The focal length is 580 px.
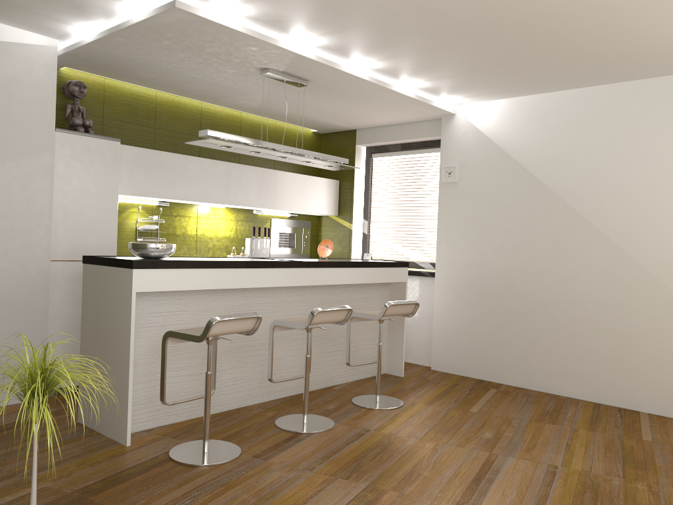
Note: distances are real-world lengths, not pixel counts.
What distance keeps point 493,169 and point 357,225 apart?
6.41 feet

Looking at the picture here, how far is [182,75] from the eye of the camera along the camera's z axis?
16.3ft

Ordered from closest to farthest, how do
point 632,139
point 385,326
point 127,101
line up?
point 632,139, point 127,101, point 385,326

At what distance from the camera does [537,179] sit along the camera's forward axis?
17.8 feet

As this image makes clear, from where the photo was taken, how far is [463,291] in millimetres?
5911

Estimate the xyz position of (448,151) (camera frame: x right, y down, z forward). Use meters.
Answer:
(1.16, -1.05, 6.05)

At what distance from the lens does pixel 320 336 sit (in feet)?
16.8

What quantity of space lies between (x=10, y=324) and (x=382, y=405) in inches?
113

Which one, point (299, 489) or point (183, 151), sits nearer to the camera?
point (299, 489)

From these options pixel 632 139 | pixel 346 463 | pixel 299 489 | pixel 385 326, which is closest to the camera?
pixel 299 489

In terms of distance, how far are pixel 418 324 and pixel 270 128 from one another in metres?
2.79

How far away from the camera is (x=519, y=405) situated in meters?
4.86

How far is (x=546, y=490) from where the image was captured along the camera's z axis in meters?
3.14

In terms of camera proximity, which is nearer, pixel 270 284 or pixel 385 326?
pixel 270 284

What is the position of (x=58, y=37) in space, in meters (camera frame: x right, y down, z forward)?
(-2.10, -1.62, 4.39)

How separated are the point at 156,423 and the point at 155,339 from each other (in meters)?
0.57

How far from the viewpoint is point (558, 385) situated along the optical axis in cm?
526

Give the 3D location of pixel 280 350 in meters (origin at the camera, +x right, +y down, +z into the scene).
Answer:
(-0.46, 0.80, 4.76)

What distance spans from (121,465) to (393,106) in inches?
159

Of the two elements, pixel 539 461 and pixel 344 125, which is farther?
pixel 344 125

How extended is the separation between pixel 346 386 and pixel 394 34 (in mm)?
2991

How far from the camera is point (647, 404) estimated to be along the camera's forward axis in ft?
15.7

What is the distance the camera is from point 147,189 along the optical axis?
5212 mm
